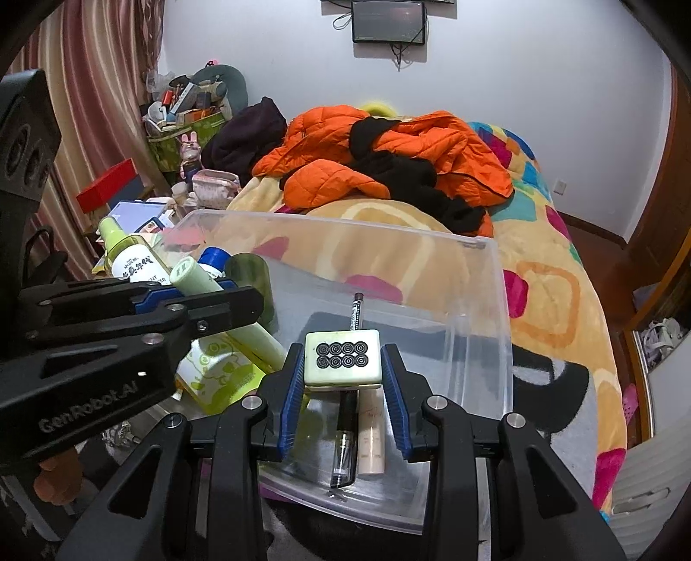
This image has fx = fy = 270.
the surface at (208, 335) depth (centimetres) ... 10
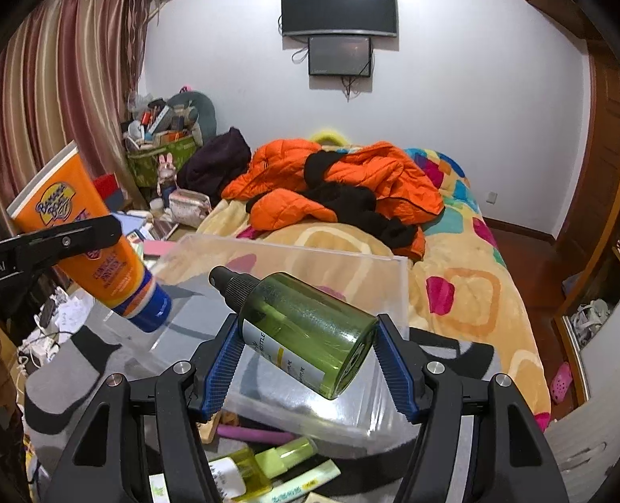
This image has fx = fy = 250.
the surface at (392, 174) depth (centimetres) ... 65
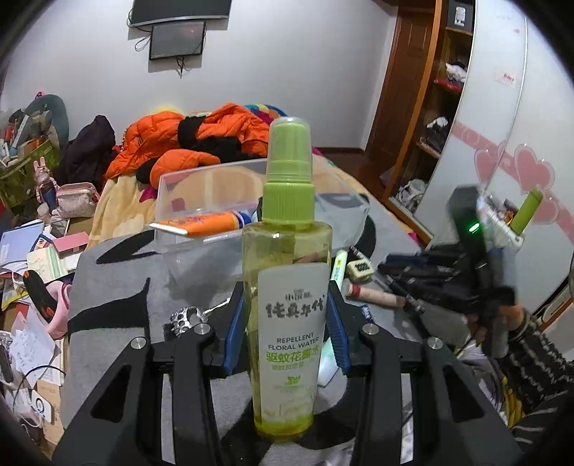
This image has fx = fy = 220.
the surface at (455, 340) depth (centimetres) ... 21
